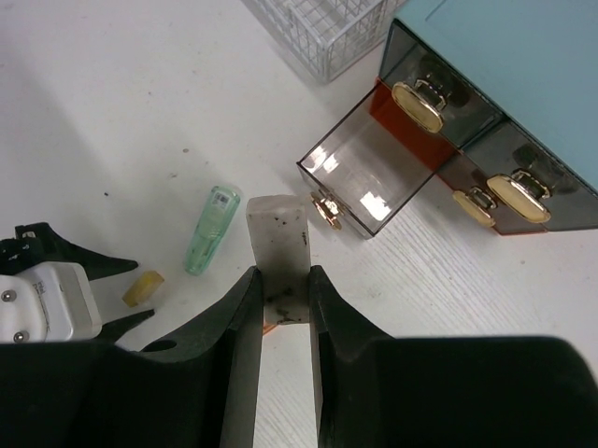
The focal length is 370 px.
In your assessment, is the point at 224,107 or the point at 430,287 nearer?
the point at 430,287

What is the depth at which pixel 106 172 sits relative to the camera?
0.36 metres

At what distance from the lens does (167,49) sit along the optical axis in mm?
363

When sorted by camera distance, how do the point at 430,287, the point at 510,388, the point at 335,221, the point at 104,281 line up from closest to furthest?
the point at 510,388 → the point at 335,221 → the point at 430,287 → the point at 104,281

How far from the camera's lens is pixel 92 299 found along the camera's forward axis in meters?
0.19

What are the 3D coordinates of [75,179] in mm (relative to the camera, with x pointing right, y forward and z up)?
(-222, 361, 46)

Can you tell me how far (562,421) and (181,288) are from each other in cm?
34.4

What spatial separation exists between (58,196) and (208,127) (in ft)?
0.54

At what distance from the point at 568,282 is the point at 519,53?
22.3 centimetres

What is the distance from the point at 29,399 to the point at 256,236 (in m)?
0.10

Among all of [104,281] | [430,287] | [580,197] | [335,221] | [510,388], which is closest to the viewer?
[510,388]

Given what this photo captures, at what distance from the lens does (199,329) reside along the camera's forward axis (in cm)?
8.4

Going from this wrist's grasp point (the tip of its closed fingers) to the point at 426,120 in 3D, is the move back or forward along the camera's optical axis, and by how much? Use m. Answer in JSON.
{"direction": "forward", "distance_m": 0.076}

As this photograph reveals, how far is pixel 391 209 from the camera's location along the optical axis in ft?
1.10

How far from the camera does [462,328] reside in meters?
0.32

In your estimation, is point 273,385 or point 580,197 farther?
point 273,385

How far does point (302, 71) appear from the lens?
0.35m

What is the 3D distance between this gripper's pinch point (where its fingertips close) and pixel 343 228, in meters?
0.19

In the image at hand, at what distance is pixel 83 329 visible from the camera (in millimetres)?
177

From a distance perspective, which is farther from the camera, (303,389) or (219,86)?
(219,86)

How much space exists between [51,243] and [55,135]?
191 mm

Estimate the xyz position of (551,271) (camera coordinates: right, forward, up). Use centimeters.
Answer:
(22.0, 32.0, -3.9)

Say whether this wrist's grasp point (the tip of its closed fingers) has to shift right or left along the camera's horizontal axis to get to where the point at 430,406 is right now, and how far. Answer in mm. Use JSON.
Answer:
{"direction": "right", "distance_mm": 16}

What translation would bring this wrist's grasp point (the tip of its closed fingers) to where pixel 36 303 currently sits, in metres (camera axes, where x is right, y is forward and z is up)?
(-0.116, 0.018, -0.016)

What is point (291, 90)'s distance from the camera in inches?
13.79

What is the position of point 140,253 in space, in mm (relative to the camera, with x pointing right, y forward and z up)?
(-152, 350, -25)
